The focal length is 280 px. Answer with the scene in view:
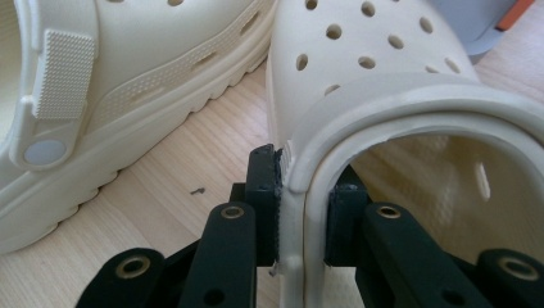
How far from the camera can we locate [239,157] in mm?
175

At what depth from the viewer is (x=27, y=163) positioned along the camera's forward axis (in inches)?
4.94

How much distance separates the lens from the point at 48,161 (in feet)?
0.43

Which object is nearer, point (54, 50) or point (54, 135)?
point (54, 50)

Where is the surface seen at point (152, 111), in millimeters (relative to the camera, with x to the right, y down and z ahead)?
(-68, -25, 159)

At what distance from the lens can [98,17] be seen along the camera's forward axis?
0.11 m

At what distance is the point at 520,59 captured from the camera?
0.18 meters

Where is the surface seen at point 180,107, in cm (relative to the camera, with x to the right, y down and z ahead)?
(-5.6, -2.9, 17.2)

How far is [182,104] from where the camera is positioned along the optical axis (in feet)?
0.56

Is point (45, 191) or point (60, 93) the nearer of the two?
point (60, 93)

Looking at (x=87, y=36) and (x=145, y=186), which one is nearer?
(x=87, y=36)

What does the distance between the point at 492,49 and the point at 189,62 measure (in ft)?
0.63

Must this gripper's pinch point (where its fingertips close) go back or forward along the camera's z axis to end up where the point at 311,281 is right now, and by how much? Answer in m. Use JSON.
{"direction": "back", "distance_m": 0.030}

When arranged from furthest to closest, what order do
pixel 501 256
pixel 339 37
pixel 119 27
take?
pixel 119 27
pixel 339 37
pixel 501 256

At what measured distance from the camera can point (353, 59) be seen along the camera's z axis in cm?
9.3

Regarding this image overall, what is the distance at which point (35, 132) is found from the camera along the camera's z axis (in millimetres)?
118

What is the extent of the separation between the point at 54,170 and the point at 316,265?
13.7 centimetres

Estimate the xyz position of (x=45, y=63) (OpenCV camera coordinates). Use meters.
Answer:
(-0.084, -0.034, 0.103)

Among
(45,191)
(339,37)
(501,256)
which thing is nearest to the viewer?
(501,256)

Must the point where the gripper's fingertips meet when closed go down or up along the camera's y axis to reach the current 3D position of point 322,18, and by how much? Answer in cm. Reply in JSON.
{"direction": "up", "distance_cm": 6.0}

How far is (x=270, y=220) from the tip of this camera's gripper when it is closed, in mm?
38

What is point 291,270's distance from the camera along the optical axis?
81 mm

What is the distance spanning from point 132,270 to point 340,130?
0.06 m

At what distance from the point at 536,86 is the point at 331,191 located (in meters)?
0.18

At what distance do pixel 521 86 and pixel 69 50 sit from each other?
9.52 inches

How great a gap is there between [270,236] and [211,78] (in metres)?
0.12

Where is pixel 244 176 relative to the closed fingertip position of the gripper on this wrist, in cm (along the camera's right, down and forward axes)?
(-2.5, 0.5, 5.7)
